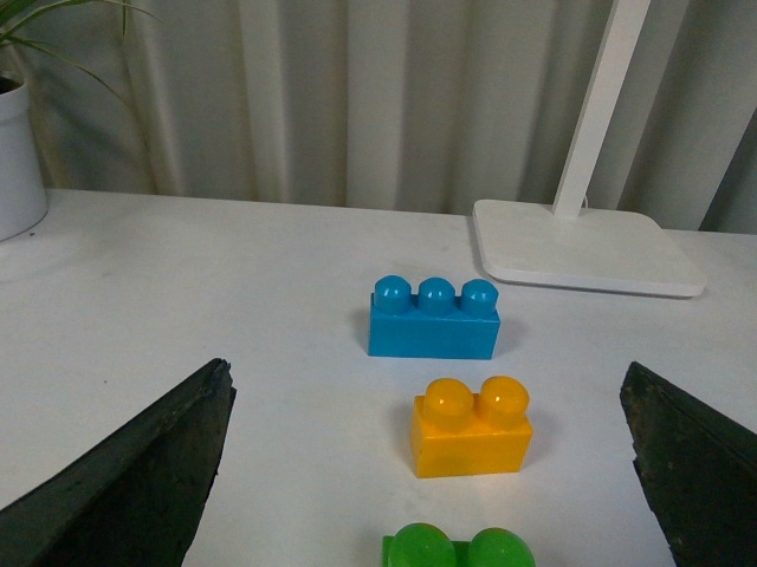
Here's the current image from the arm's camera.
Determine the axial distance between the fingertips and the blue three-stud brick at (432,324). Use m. 0.215 m more.
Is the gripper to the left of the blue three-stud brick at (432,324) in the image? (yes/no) yes
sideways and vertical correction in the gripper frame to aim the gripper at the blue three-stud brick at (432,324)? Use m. You'd move 0.031 m to the right and 0.132 m down.
